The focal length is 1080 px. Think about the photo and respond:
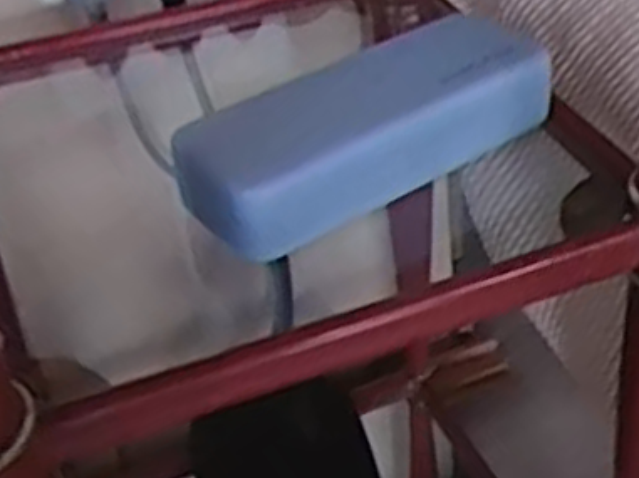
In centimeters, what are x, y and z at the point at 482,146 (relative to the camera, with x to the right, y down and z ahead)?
(7.2, -4.1, 47.5)

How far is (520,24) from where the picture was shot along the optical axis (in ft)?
2.055

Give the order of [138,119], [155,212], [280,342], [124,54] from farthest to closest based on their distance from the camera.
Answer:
[155,212] > [138,119] > [124,54] > [280,342]

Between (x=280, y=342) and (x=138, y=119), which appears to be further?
(x=138, y=119)

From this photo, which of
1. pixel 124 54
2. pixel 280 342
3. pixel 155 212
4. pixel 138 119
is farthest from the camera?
pixel 155 212

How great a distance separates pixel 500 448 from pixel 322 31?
404 mm

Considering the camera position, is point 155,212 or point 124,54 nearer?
point 124,54

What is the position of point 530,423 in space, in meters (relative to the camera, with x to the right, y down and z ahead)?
(0.177, 0.155, 0.893)

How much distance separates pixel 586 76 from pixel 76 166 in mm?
332

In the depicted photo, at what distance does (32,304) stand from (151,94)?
0.704 ft

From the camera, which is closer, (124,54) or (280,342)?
(280,342)

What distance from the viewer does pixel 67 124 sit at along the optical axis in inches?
26.93

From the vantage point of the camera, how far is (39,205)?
0.732 metres

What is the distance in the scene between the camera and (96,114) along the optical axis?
2.231 ft

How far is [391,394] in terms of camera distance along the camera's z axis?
0.831 meters

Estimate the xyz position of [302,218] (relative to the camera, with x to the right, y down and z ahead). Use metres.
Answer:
(-0.006, -0.008, 0.424)

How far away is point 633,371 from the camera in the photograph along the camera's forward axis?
47.4 centimetres

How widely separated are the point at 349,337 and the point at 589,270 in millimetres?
103

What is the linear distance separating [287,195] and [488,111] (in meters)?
0.106

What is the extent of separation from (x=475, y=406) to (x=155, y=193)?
1.125 feet

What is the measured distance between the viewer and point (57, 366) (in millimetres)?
401

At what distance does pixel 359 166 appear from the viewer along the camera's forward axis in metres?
0.429

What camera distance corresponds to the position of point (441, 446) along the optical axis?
90.4 centimetres
